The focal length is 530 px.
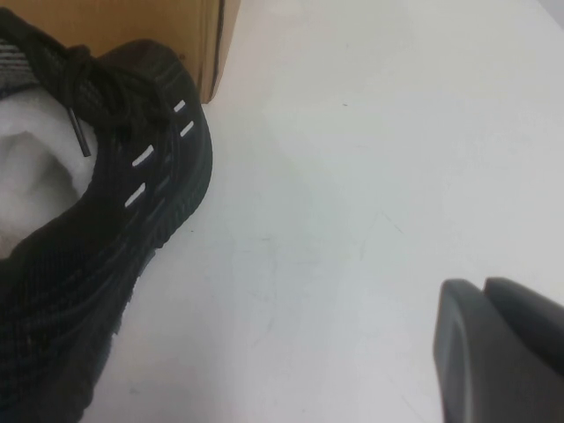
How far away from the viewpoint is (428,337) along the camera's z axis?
0.825ft

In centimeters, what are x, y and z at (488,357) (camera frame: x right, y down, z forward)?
(3.5, 2.3, 8.9)

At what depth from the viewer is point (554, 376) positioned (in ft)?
0.279

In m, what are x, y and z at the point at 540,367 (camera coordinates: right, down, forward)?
(0.043, 0.024, 0.087)

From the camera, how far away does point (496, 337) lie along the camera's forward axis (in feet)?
0.307

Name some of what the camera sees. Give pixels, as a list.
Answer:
- box [190,40]

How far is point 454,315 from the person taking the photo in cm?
10.7

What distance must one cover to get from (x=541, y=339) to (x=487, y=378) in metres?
0.017

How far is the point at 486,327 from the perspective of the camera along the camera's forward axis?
0.316ft

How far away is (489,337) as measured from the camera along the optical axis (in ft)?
0.307

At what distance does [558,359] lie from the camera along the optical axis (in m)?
0.088

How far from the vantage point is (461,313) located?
0.336 ft
